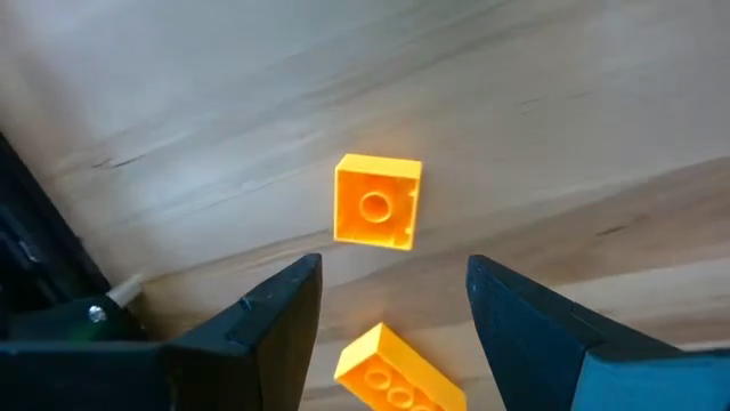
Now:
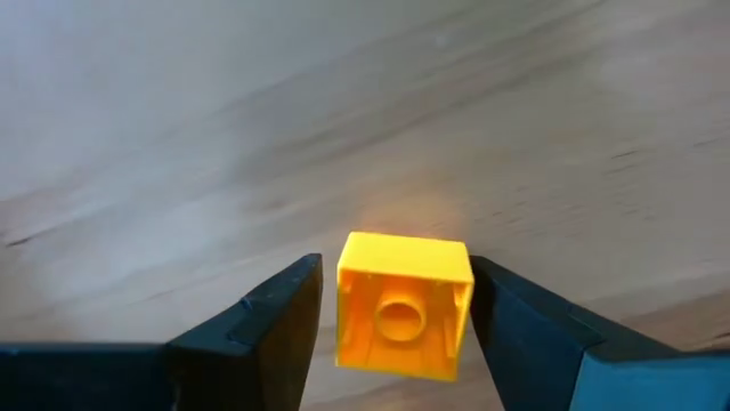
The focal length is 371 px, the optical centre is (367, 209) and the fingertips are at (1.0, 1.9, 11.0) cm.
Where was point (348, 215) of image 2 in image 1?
[348, 143]
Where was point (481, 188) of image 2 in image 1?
[435, 126]
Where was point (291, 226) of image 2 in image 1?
[310, 151]
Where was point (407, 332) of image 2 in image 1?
[381, 216]
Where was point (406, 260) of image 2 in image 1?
[381, 168]
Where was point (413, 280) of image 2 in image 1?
[385, 178]
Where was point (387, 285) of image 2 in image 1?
[367, 182]
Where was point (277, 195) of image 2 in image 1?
[301, 129]
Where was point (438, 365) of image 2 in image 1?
[397, 237]
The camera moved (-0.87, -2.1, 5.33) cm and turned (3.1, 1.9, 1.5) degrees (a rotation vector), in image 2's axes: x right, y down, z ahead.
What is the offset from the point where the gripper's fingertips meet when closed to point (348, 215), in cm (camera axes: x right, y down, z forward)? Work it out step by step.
In image 1: (348, 143)
Lens distortion: small
Corrected for the turn = (348, 143) rotated by (-3.1, -1.9, -1.5) degrees = (334, 164)
Disparity in y = 164 - 215 = -51 px
Pixels from centre = 164 - 209 = -45 px
Depth = (focal length · move down - pixels from centre · move ahead) / disparity = (371 · (-2.1) - (-45) · 5.33) / (-51) = (-779.1 - (-239.85)) / (-51) = -539.25 / (-51) = 10.6 cm
Right of the camera = (x - centre x) · depth / focal length = (348 - 367) · 10.6 / 371 = -0.5 cm
Down from the camera = (y - centre y) · depth / focal length = (215 - 209) · 10.6 / 371 = 0.2 cm
From the fingertips = (right, down, depth) - fingertips = (-0.5, 0.2, 10.6) - (1.0, 1.9, 11.0) = (-1.5, -1.7, -0.4) cm
Between the fingers? maybe
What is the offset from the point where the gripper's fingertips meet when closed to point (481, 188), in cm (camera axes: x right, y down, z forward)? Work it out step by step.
In image 1: (435, 126)
Lens distortion: small
Corrected for the turn = (435, 126) rotated by (-3.1, -1.9, -1.5) degrees = (420, 146)
Disparity in x = 420 - 481 = -61 px
Pixels from centre = 420 - 367 = 53 px
Depth = (focal length · move right - pixels from centre · move ahead) / disparity = (371 · (-0.87) - 53 · 5.33) / (-61) = (-322.77 - 282.49) / (-61) = -605.26 / (-61) = 9.9 cm
Right of the camera = (x - centre x) · depth / focal length = (481 - 367) · 9.9 / 371 = 3.0 cm
Down from the camera = (y - centre y) · depth / focal length = (188 - 209) · 9.9 / 371 = -0.6 cm
From the fingertips = (right, down, depth) - fingertips = (3.0, -0.6, 9.9) - (1.0, 1.9, 11.0) = (2.0, -2.5, -1.1) cm
Between the fingers? no
